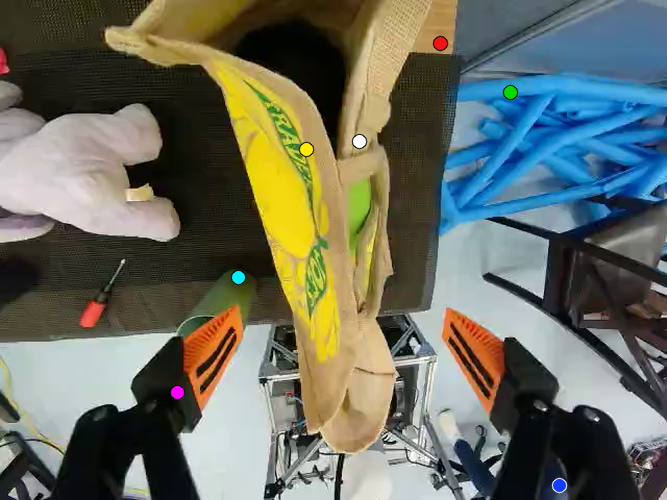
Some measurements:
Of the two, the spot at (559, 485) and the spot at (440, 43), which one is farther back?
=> It's the spot at (559, 485).
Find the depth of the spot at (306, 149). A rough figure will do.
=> It's about 188 mm away.
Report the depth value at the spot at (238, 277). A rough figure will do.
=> It's 473 mm away.
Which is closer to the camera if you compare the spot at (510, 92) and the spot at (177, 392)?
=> Going with the spot at (177, 392).
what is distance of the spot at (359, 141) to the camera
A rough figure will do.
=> The spot at (359, 141) sits about 183 mm away.
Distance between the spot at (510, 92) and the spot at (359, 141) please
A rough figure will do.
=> roughly 1004 mm
